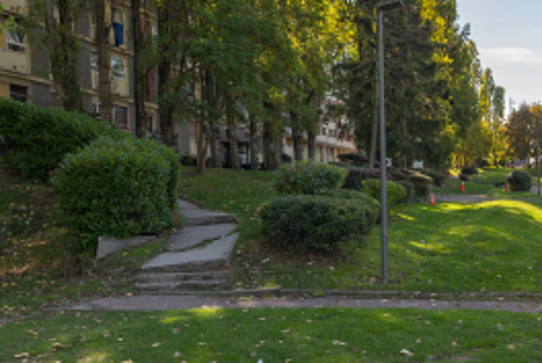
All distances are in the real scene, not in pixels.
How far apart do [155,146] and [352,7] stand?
20.3m

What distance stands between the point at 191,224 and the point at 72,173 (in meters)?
4.47

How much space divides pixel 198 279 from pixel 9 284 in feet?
12.6

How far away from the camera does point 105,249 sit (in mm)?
15024

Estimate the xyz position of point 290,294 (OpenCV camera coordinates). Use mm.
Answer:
(494, 2141, 12519)

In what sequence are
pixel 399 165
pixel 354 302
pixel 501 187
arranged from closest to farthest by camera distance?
pixel 354 302, pixel 399 165, pixel 501 187

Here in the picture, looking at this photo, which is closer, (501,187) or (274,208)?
(274,208)

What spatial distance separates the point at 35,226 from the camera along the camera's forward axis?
57.6 ft

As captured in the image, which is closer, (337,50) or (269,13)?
(269,13)

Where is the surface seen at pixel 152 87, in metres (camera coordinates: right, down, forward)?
(-7.55, -6.62, 43.84)

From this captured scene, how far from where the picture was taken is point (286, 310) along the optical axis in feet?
35.2

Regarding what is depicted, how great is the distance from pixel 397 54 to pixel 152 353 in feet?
88.4

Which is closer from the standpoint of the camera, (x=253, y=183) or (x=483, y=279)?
(x=483, y=279)

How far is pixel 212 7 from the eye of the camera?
79.2ft

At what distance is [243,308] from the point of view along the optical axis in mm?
11063

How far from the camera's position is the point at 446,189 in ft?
142

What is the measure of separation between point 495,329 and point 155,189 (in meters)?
9.45

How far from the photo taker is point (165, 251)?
1535cm

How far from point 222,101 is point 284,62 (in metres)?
3.15

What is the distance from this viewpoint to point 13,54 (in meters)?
34.2

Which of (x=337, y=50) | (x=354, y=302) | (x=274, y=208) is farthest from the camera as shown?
(x=337, y=50)

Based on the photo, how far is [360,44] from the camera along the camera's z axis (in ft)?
110

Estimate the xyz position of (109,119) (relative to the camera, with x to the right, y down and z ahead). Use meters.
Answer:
(-5.73, -2.48, 24.92)
